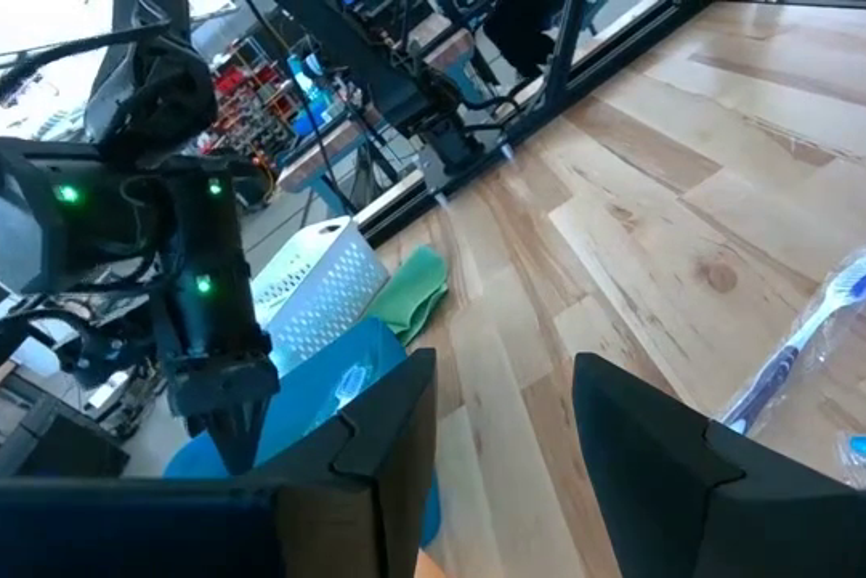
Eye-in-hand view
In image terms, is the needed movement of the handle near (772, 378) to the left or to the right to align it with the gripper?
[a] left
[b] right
a
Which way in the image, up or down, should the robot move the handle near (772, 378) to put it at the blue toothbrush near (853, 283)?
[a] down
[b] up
b
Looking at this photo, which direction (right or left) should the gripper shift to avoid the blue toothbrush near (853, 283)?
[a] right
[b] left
b
